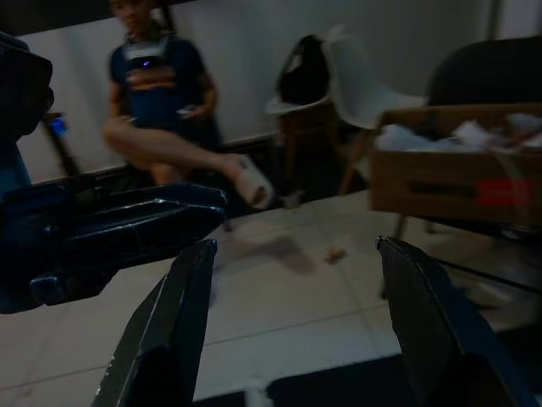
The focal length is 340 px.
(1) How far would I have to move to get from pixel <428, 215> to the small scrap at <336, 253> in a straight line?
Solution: approx. 51.4 cm
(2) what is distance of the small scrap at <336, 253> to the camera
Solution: approx. 131.3 cm
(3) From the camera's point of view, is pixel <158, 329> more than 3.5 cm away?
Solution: yes
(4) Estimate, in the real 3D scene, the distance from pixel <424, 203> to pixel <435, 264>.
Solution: approx. 82.0 cm
